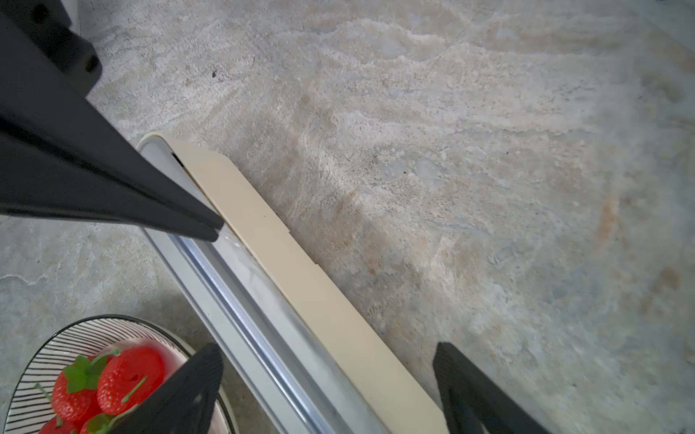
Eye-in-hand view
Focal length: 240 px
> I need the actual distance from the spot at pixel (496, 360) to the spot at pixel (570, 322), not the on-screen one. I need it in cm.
5.1 cm
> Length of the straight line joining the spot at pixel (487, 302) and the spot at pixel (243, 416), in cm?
19.9 cm
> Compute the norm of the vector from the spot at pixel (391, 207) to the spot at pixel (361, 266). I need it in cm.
4.7 cm
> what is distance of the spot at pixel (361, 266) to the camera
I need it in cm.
18.2 cm
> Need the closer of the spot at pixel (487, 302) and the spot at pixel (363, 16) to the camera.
the spot at pixel (487, 302)
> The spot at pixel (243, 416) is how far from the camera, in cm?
19.1 cm
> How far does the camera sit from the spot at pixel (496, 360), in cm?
16.2 cm
